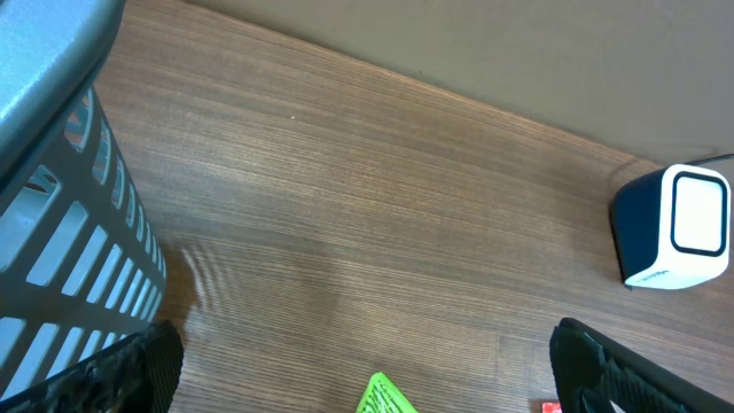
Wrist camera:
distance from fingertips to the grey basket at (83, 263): 0.127 metres
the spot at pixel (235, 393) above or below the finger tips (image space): below
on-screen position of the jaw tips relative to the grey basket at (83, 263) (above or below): below
